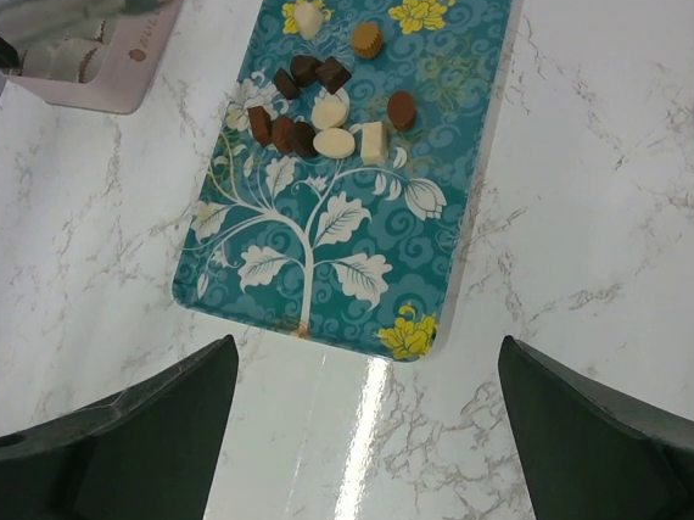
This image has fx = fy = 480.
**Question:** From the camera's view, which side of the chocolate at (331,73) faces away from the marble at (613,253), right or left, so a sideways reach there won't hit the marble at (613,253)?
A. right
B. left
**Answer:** B

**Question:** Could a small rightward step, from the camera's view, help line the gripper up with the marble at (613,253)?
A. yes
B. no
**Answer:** A

